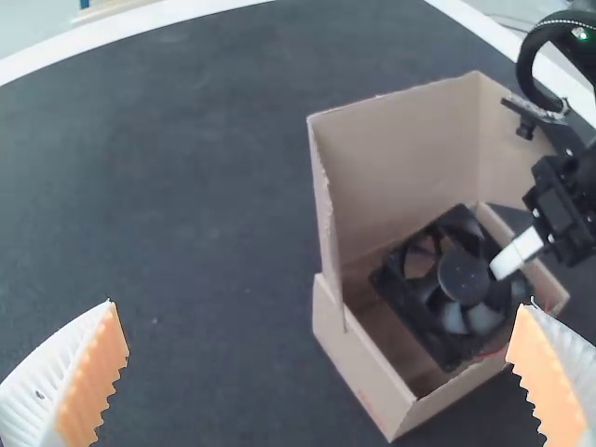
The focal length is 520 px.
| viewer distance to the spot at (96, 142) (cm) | 62 |
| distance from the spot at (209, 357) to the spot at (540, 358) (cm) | 37 |
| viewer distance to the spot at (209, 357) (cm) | 43 |
